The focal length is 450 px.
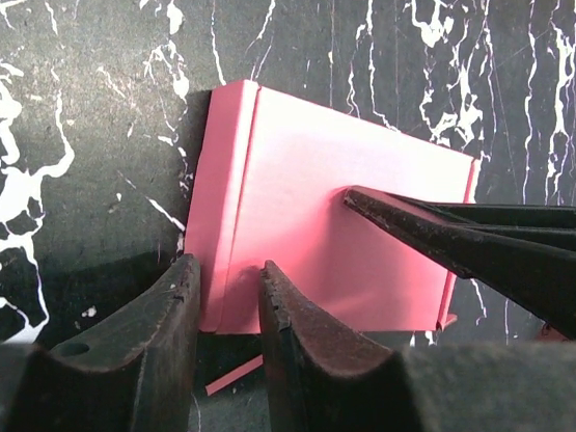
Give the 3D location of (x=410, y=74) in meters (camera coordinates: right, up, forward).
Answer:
(0.057, 0.066, 0.218)

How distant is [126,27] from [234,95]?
1.58 inches

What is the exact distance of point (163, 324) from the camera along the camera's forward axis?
0.09m

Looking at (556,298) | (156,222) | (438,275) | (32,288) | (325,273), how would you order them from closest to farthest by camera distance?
(556,298)
(32,288)
(156,222)
(325,273)
(438,275)

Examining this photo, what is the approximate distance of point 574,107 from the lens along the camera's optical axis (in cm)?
31.8

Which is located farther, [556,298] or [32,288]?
[32,288]

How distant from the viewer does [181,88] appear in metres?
0.15

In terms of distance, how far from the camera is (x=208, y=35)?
154 mm

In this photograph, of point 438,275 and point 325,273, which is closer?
point 325,273

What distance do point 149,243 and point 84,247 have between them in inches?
0.87

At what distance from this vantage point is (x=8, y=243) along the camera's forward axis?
0.12 metres

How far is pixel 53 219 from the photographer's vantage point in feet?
0.43

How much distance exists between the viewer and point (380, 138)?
0.583ft

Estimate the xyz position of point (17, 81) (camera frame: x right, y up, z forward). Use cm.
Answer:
(-7.8, 3.9, 12.0)

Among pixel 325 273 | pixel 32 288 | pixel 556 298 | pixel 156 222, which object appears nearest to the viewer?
pixel 556 298

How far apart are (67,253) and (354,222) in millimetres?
104

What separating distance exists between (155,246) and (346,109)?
0.10 metres

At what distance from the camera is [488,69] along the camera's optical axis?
254 mm

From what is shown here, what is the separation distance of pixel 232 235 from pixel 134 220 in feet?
0.11

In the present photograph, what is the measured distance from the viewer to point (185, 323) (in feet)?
0.36

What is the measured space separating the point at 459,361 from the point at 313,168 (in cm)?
12.9

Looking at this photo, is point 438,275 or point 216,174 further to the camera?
point 438,275

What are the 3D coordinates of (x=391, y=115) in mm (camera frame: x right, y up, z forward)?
(47, 46, 214)
